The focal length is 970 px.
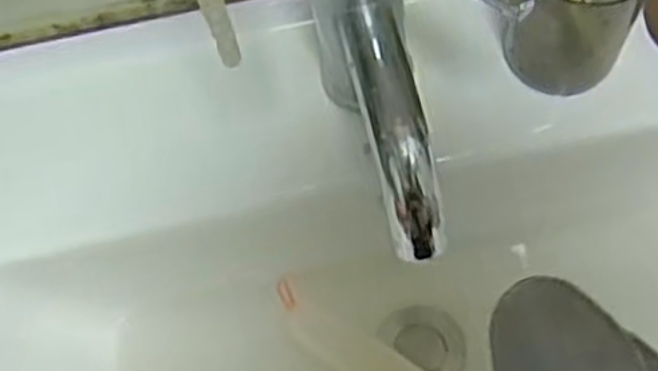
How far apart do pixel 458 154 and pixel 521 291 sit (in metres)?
0.24

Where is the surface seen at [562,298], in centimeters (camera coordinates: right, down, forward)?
(10.0, 4.8, 41.4)

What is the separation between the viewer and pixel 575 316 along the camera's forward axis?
41.1 centimetres

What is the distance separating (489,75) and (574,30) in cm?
11.7

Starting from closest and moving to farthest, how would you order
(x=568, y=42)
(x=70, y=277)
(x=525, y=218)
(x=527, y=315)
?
(x=527, y=315)
(x=568, y=42)
(x=70, y=277)
(x=525, y=218)

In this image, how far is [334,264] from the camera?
0.63m

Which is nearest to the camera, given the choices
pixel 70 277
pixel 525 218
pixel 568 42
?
pixel 568 42

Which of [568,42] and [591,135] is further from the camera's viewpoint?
[591,135]

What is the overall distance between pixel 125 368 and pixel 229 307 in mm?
72

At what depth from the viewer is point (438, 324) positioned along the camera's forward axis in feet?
2.04

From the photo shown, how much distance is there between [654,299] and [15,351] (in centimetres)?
39.3

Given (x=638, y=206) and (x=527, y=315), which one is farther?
(x=638, y=206)

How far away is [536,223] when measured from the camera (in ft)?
2.13

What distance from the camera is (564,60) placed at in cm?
53.3

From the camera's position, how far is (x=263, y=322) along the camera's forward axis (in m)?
0.62

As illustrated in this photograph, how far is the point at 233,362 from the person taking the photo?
2.000 feet

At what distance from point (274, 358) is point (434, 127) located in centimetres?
18.4

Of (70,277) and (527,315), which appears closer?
(527,315)

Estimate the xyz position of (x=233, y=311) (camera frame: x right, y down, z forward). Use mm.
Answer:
(-60, 79, 618)

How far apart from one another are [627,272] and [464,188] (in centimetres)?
12.1

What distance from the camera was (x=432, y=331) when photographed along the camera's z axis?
620 millimetres

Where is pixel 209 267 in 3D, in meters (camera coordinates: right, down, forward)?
(-0.075, 0.051, 0.619)

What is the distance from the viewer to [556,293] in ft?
1.36
